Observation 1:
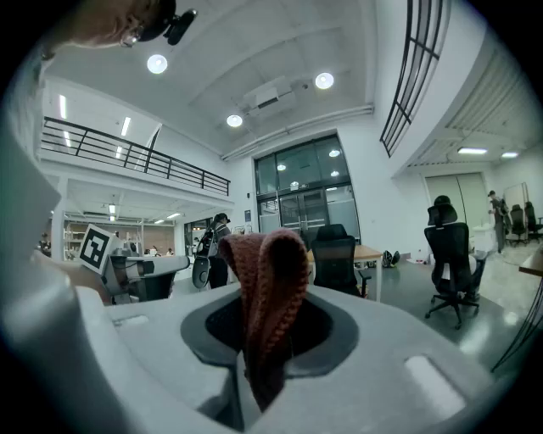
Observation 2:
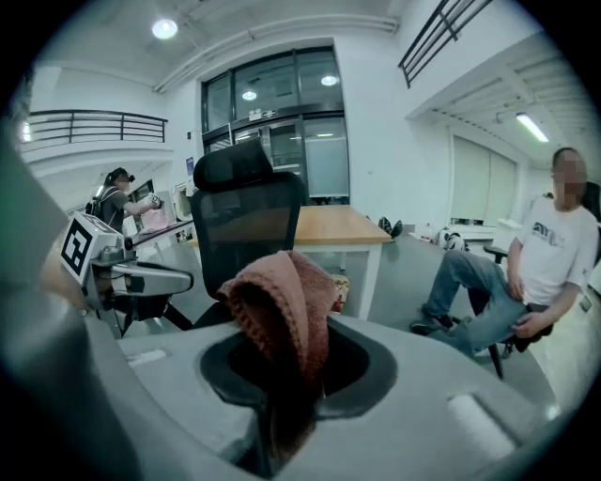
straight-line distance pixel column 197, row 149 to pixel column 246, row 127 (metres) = 1.32
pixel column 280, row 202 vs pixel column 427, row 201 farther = pixel column 427, row 201
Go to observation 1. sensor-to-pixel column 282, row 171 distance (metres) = 4.65
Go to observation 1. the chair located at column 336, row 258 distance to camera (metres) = 1.33
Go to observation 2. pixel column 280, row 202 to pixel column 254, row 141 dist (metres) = 0.23
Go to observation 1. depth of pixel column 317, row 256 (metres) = 1.43
